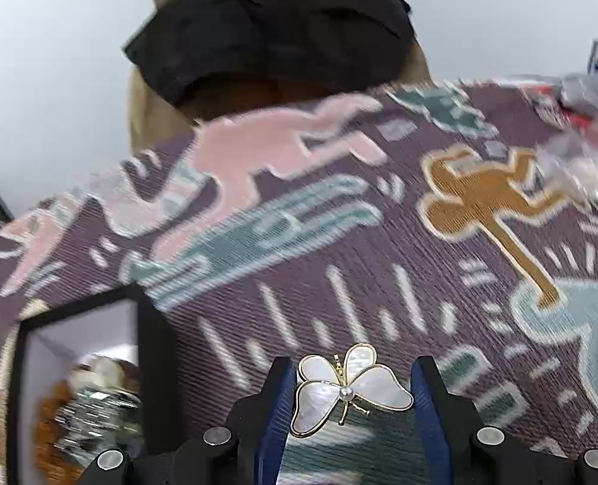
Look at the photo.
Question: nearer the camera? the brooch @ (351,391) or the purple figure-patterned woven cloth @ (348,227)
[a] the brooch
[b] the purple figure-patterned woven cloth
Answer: [a] the brooch

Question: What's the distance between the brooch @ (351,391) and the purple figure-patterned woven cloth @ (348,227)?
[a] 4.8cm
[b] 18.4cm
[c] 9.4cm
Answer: [b] 18.4cm

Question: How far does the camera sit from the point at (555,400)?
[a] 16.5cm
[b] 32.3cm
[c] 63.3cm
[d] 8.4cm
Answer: [a] 16.5cm

